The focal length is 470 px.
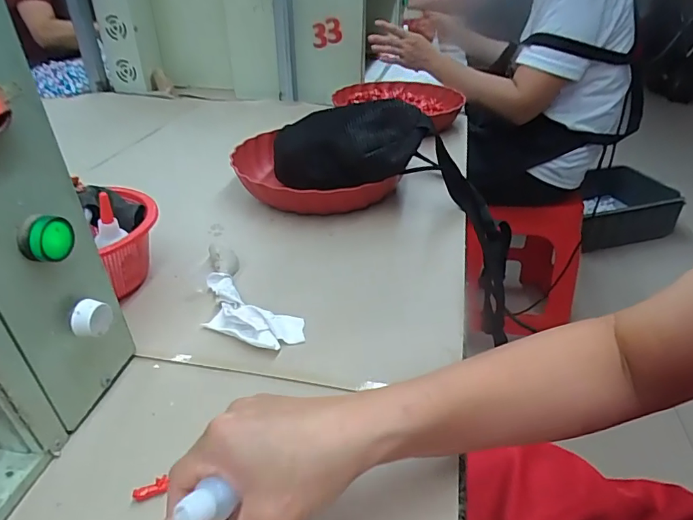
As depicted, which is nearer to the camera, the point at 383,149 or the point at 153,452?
the point at 153,452

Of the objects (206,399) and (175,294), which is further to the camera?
(175,294)

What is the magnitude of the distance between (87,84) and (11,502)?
102.1 centimetres

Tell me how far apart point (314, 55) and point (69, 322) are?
80.6 cm

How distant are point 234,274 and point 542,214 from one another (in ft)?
2.92

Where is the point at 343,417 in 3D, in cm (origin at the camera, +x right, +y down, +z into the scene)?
(-0.1, 8.4, 25.4)

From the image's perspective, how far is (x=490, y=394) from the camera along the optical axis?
0.28m

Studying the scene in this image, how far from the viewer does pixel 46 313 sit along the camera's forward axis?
0.31 metres

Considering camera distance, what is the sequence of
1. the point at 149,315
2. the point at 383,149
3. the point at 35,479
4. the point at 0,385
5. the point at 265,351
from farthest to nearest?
1. the point at 383,149
2. the point at 149,315
3. the point at 265,351
4. the point at 35,479
5. the point at 0,385

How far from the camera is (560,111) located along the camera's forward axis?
0.98 metres

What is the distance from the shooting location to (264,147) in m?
0.71

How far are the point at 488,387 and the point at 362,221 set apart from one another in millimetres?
340

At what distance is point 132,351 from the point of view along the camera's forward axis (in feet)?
1.30

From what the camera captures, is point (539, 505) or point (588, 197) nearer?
point (539, 505)

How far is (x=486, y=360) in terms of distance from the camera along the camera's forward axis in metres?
0.31

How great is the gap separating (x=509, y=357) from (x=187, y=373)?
0.25 meters

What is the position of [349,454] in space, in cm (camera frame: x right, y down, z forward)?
(0.1, 10.0, 24.4)

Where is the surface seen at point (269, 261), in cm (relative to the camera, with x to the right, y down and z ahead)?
(-8.3, 0.2, 51.1)

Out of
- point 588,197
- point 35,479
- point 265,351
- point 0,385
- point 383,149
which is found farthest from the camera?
point 588,197

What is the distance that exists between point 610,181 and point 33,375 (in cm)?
214.4

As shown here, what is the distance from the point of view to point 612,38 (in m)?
0.91

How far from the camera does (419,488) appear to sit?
0.980 feet

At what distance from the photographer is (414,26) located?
155.6cm
